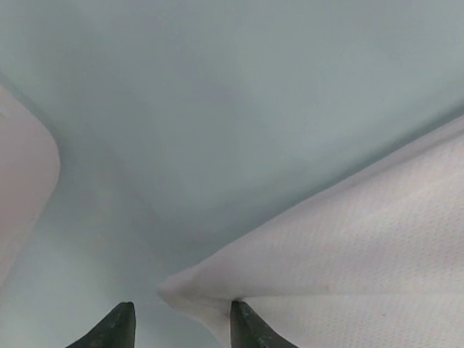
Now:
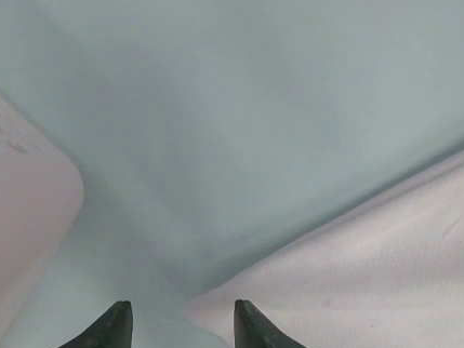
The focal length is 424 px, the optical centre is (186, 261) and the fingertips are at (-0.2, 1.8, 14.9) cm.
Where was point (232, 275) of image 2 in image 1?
[215, 251]
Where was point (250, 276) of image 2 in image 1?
[235, 252]
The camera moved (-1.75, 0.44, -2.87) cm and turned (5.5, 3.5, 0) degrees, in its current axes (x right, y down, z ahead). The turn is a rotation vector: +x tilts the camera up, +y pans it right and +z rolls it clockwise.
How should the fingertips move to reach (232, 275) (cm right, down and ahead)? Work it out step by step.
Match in image 1: (215, 251)
Lens distortion: small
Without the rotation = (215, 251) rotated by (-5.5, -3.5, 0) degrees = (189, 292)
Shift in x = 189 - 232 = -43 px
Pixels from centre = 189 - 186 = 3 px
Depth = (focal length * move right - pixels from centre * move ahead) / shift = (424 * (-1.75) - 3 * (-2.87)) / (-43) = (-742 - (-8.61)) / (-43) = -733.39 / (-43) = 17.1 cm
Right of the camera = (x - centre x) * depth / focal length = (232 - 186) * 17.1 / 424 = 1.9 cm
Down from the camera = (y - centre y) * depth / focal length = (275 - 261) * 17.1 / 424 = 0.6 cm
Offset = (right, down, depth) - fingertips = (1.9, 0.6, 17.1) - (-0.2, 1.8, 14.9) = (2.1, -1.2, 2.2) cm
Would the fingertips close on that exact spot? no
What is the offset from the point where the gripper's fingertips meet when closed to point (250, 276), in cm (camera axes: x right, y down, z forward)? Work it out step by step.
Match in image 1: (235, 252)
Lens distortion: small
Without the rotation = (235, 252) rotated by (-5.5, -3.5, 0) degrees = (209, 293)
Shift in x = 209 - 250 = -41 px
Pixels from centre = 209 - 186 = 23 px
Depth = (focal length * move right - pixels from centre * move ahead) / shift = (424 * (-1.75) - 23 * (-2.87)) / (-41) = (-742 - (-66.01)) / (-41) = -675.99 / (-41) = 16.5 cm
Right of the camera = (x - centre x) * depth / focal length = (250 - 186) * 16.5 / 424 = 2.5 cm
Down from the camera = (y - centre y) * depth / focal length = (276 - 261) * 16.5 / 424 = 0.6 cm
Offset = (right, down, depth) - fingertips = (2.5, 0.6, 16.5) - (-0.2, 1.8, 14.9) = (2.7, -1.2, 1.6) cm
Would the fingertips close on that exact spot? no
